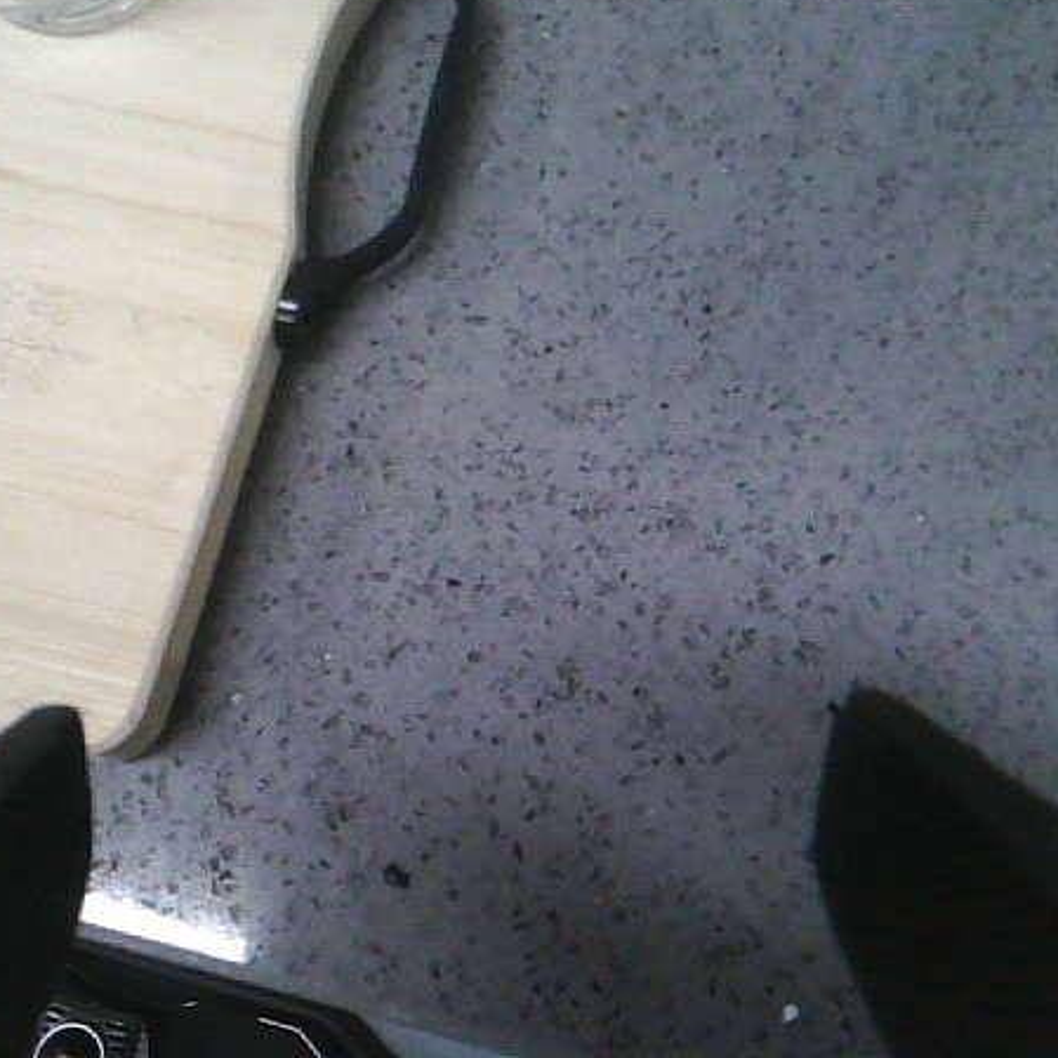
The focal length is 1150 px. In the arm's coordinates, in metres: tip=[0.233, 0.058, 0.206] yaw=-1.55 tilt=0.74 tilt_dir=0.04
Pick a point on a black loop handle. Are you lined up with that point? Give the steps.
Black loop handle: pixel (316, 281)
Going straight down, the gripper lands at: (491, 842)
Error right in the picture ≈ -0.029 m
Error up in the picture ≈ 0.101 m
Picture right, in the arm's axes = (cos(yaw), sin(yaw)) = (cos(-1.55), sin(-1.55)) = (0.021, -1.000)
Picture up, in the arm's axes = (-sin(yaw), cos(yaw)) = (1.000, 0.021)
Move = error right * picture right + error up * picture up = -0.029 * (0.021, -1.000) + 0.101 * (1.000, 0.021) = (0.100, 0.031) m
Goal = tip + move = (0.233, 0.058) + (0.100, 0.031) = (0.333, 0.089) m
Length of the move = sqrt(0.100^2 + 0.031^2) = 0.105 m
Lined up (within 0.02 m)? 0.105 >= 0.02, so no
